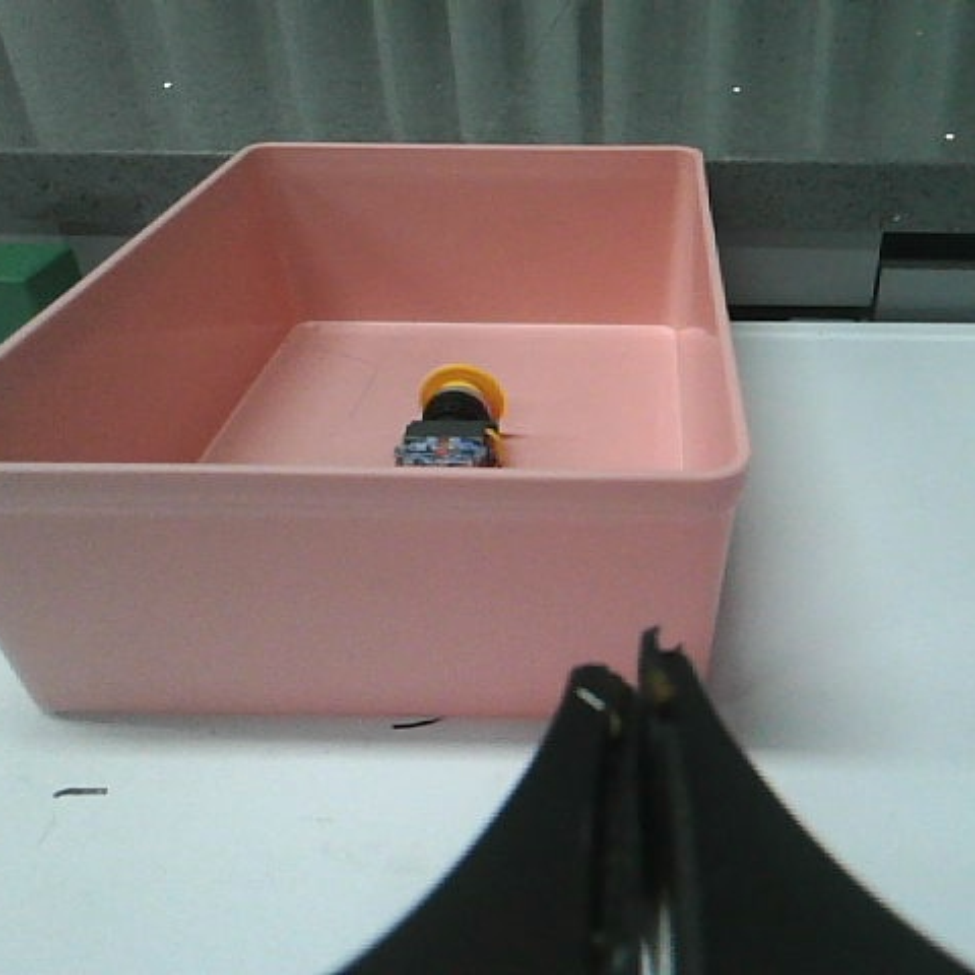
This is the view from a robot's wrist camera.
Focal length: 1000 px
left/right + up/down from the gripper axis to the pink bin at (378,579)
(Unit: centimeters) Left 7.3cm / down 6.4cm
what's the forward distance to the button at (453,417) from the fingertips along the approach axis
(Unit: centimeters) Around 31.4cm
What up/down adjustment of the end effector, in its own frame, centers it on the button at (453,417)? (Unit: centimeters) Down 6.2cm
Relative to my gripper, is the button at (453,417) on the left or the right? Left
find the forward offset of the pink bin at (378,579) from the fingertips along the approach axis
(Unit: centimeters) Around 16.4cm
